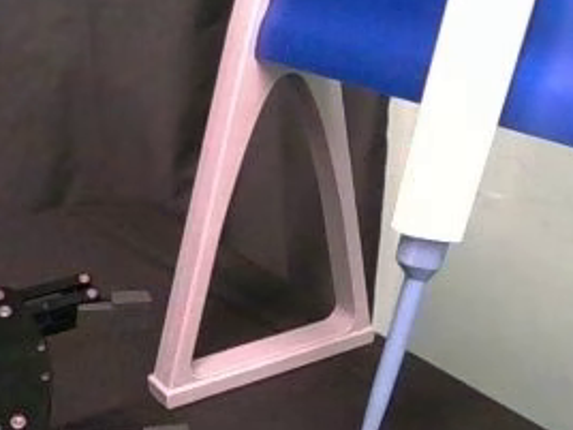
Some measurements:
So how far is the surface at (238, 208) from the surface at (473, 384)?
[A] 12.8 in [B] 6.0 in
[A]

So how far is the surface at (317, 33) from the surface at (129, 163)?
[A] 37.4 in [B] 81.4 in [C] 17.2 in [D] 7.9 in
[C]

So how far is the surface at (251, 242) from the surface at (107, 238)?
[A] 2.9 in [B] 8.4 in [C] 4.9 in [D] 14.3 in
[B]

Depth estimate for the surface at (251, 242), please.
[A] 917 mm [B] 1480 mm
[A]

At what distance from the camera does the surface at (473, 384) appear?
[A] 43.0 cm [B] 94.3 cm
[B]

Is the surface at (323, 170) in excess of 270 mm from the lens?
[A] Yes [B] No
[A]

